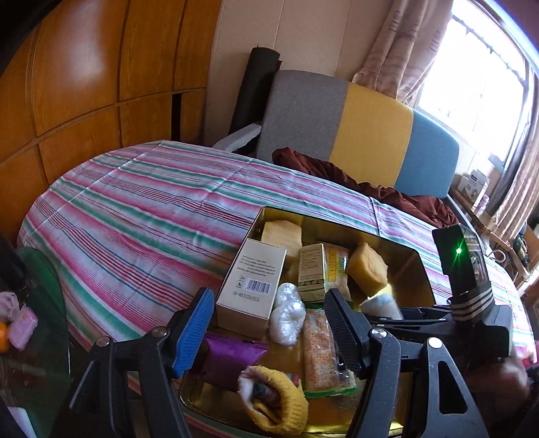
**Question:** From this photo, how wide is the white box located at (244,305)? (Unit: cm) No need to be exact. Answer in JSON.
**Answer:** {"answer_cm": 5}

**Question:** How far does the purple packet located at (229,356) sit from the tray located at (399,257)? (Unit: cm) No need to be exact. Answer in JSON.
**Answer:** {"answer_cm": 31}

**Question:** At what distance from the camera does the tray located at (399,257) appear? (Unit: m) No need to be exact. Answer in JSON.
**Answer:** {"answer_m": 0.30}

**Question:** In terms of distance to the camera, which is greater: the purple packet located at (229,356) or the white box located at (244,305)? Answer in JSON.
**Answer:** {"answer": "white box"}

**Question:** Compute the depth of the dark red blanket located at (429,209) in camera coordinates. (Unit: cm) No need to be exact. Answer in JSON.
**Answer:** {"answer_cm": 60}

